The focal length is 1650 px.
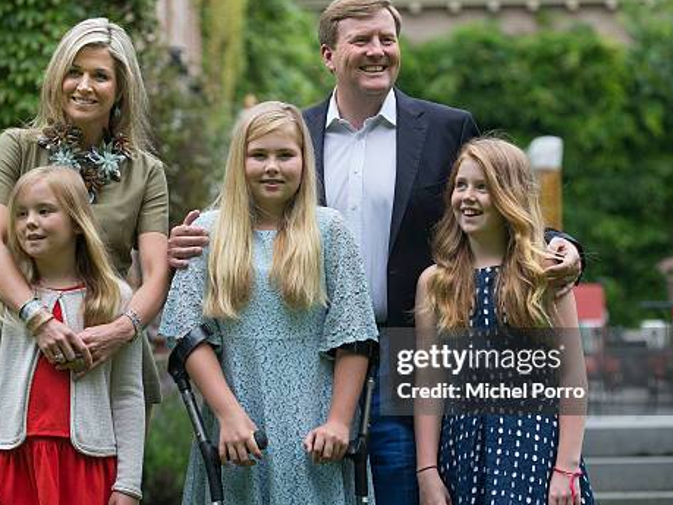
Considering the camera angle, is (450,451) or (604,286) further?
(604,286)

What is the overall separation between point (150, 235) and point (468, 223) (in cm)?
90

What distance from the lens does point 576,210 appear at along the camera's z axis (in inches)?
1083

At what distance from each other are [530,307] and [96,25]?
4.79 feet

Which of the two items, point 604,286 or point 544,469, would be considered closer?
point 544,469

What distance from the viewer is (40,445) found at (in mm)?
4283

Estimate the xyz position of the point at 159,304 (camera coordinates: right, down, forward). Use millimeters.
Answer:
(-488, 143, 4520)

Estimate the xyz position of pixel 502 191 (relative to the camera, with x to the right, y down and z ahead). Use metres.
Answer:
(0.47, -0.17, 4.68)

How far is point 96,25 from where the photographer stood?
15.3 feet

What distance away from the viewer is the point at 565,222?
27.1 meters

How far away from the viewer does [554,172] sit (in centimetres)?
1382

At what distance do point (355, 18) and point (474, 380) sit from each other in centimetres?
111

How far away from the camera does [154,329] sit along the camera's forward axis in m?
10.7

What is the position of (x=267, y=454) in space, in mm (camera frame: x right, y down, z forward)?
(-182, 533, 4347)

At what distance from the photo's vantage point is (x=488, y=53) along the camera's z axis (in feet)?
92.7

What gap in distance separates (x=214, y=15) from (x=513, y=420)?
47.1 feet

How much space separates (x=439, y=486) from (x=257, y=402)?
1.97 feet

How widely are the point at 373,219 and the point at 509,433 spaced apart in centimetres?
75

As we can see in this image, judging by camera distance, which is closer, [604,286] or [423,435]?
[423,435]

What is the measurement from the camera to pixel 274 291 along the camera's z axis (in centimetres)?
438

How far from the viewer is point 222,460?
429 centimetres
